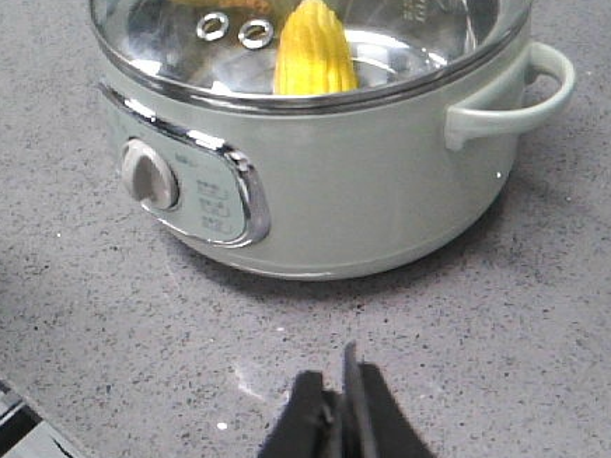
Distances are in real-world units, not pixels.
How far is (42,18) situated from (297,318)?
0.437 meters

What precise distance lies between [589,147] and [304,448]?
0.440 metres

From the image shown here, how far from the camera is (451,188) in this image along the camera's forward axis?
1.164ft

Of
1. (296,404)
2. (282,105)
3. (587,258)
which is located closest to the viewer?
(296,404)

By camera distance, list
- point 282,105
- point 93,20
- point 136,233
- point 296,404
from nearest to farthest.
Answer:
point 296,404
point 282,105
point 93,20
point 136,233

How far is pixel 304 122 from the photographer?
0.988ft

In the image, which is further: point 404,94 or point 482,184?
point 482,184

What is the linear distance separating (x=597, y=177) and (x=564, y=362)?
5.95 inches

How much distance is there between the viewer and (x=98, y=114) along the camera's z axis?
1.792 ft

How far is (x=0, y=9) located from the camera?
67.9 centimetres

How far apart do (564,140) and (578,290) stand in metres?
0.135

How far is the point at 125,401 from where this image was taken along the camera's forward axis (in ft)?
1.193

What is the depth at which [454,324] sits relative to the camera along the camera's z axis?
38.0 centimetres

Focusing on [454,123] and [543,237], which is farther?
[543,237]

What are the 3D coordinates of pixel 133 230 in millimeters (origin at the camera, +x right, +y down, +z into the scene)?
(-111, 1, 453)

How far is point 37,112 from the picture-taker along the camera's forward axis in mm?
554

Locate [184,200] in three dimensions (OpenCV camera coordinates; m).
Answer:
(-0.061, -0.014, 0.351)

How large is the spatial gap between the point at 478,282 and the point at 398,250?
0.063 meters

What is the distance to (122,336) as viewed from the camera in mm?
393

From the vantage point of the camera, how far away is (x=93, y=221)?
1.513 ft

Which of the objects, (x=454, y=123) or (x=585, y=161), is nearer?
(x=454, y=123)

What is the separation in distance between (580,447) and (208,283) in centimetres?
22.1

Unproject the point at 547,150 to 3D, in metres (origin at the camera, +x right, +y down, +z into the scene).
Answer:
(0.167, -0.054, 0.474)
